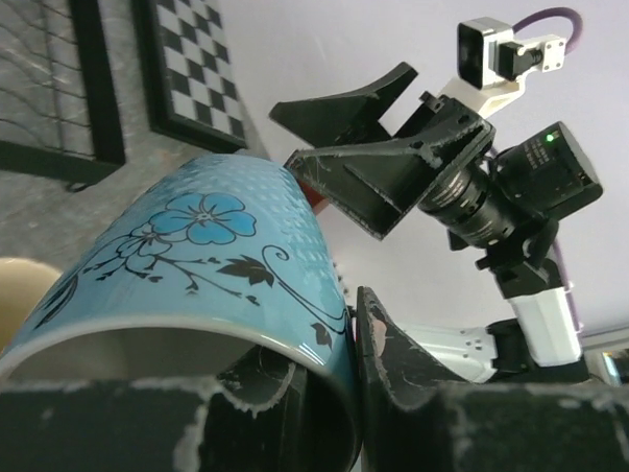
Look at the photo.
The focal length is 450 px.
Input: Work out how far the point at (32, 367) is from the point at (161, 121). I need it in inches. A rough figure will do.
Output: Approx. 22 in.
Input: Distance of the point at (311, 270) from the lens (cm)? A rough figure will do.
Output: Approx. 11 cm.
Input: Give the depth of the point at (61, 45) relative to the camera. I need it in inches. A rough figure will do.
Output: Approx. 21 in.
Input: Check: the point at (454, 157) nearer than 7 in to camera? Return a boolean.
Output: False
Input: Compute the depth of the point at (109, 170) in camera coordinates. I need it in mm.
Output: Approx. 462 mm.
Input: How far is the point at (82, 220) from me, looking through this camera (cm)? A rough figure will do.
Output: Approx. 50 cm.
